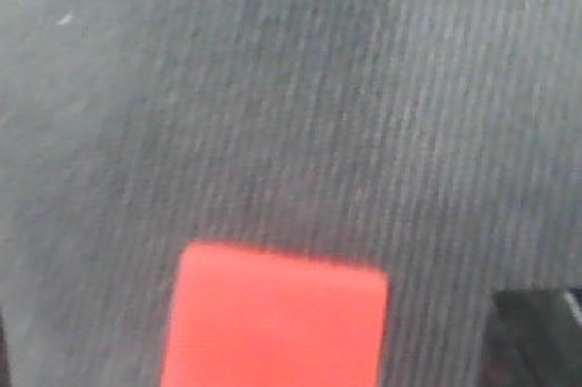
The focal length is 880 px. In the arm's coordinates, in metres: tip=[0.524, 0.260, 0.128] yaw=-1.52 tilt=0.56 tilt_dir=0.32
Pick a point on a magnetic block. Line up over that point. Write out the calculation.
Magnetic block: at (275, 336)
Where the gripper would land: (253, 316)
Error right in the picture ≈ 0.004 m
Error up in the picture ≈ -0.003 m
Picture right, in the arm's axes = (cos(yaw), sin(yaw)) = (cos(-1.52), sin(-1.52)) = (0.051, -0.999)
Picture up, in the arm's axes = (-sin(yaw), cos(yaw)) = (0.999, 0.051)
Move = error right × picture right + error up × picture up = 0.004 × (0.051, -0.999) + (-0.003) × (0.999, 0.051) = (-0.003, -0.004) m
Goal = tip + move = (0.524, 0.260) + (-0.003, -0.004) = (0.521, 0.256) m
Length of the move = √((-0.003)² + (-0.004)²) = 0.005 m
Lined up before moving (within 0.02 m)? 0.005 < 0.02, so yes
